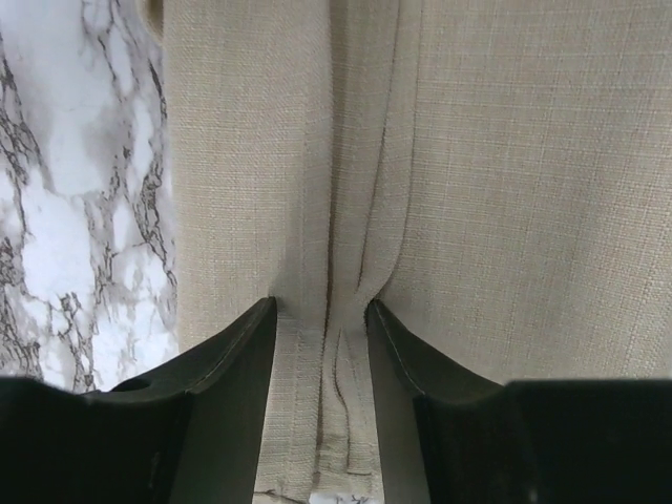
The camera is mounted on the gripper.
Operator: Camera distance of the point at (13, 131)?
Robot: approx. 0.179 m
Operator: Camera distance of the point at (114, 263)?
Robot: approx. 0.186 m
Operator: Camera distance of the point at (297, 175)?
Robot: approx. 0.140 m
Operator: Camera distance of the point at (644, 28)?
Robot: approx. 0.115 m
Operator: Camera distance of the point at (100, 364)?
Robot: approx. 0.204 m
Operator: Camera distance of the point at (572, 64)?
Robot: approx. 0.125 m
